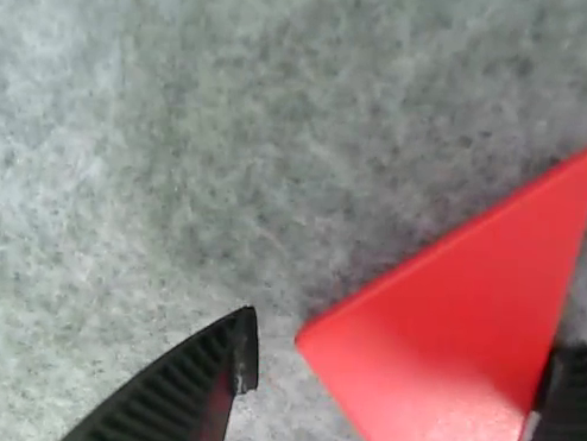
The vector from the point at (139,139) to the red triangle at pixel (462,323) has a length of 7.8 cm.
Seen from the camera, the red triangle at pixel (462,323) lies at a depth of 10.5 cm.
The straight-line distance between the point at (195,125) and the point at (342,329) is 5.3 cm.
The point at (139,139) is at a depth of 11.8 cm.
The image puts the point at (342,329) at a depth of 11.3 cm.
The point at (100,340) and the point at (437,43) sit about 10.5 cm from each other.
